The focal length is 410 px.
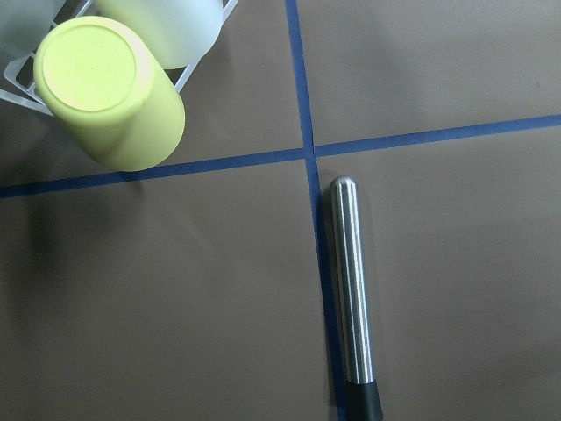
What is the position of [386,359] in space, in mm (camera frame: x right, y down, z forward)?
(93, 129, 359)

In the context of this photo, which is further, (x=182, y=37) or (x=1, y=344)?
(x=1, y=344)

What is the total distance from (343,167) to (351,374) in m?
0.178

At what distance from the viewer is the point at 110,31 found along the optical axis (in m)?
0.201

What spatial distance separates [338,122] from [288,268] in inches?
5.30

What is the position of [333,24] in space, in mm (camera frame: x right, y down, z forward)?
(45, -163, 351)

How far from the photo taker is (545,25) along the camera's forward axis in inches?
13.82

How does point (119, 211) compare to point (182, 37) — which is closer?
point (182, 37)

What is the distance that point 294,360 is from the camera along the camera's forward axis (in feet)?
1.178

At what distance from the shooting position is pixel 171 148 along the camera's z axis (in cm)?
26.9

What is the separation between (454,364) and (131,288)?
0.958 ft

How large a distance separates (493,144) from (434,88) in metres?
0.071

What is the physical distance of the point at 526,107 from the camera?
0.353m

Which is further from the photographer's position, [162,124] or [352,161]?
[352,161]

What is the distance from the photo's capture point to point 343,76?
0.353 meters

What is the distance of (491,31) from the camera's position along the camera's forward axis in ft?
1.153

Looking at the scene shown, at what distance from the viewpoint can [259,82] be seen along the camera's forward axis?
0.353m

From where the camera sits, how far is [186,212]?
35.6 cm

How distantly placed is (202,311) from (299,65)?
0.230m

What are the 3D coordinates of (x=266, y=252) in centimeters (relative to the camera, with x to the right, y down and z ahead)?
(-1.3, 3.4, 35.7)

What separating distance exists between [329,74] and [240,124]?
8.8cm
